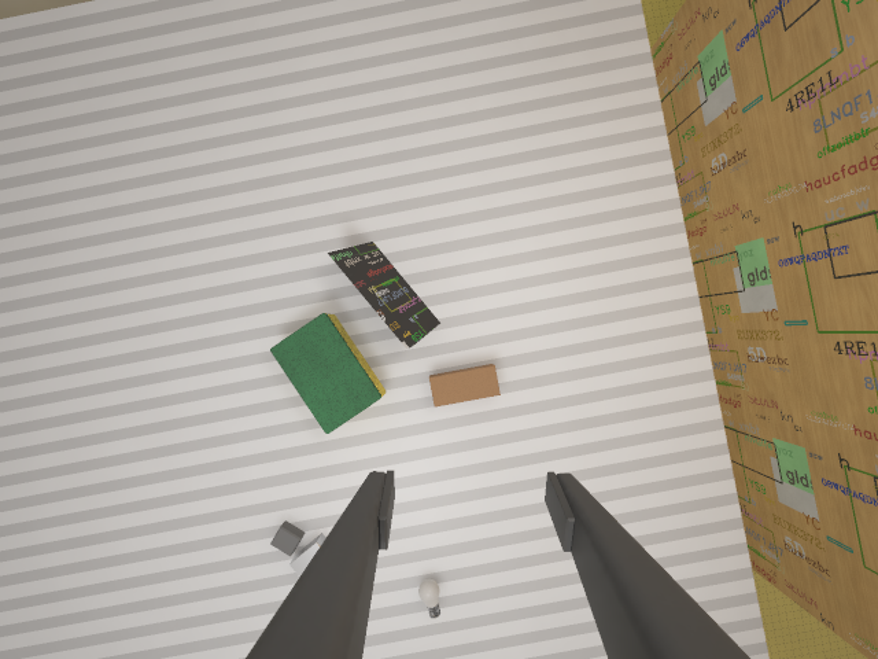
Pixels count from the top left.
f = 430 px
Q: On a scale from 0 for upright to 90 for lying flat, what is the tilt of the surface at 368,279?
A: ~30 degrees
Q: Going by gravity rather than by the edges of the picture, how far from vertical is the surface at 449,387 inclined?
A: ~90 degrees
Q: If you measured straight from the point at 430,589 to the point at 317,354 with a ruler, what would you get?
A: ~0.264 meters
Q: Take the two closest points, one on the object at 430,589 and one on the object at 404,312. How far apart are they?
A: ~0.242 meters
